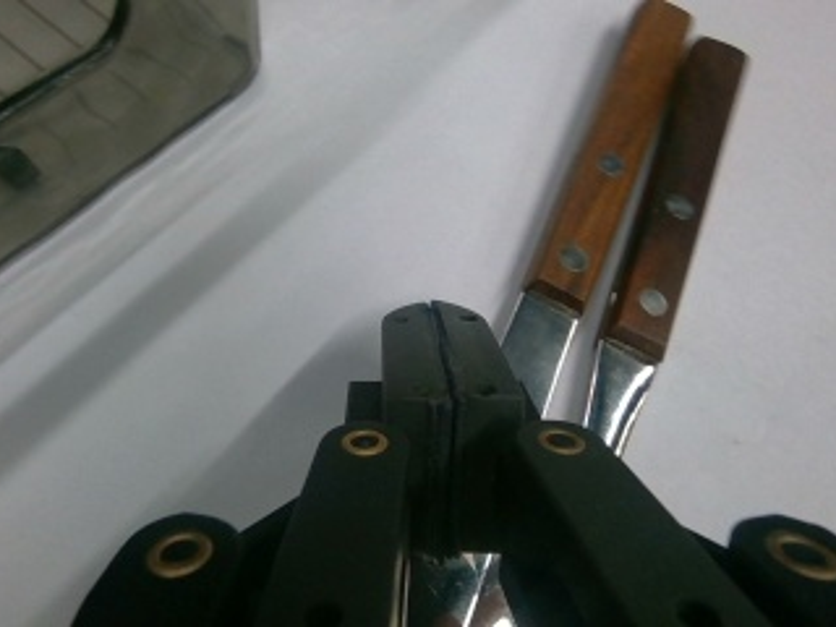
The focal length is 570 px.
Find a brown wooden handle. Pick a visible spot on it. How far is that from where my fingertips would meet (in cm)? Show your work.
Where the fingertips would meet: at (427, 346), depth: about 11.2 cm
Brown wooden handle: at (589, 205), depth: about 12.0 cm
Ahead = object depth - fingertip depth = 12.0 - 11.2 = 0.8 cm
Right of the fingertips: about 3.5 cm
Down from the fingertips: about -3.0 cm
Total distance = sqrt(ahead^2 + right^2 + down^2) = sqrt(0.8^2 + 3.5^2 + (-3.0)^2) = 4.7 cm
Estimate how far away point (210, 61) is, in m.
0.118
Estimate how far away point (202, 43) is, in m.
0.112
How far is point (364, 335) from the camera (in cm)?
11.3
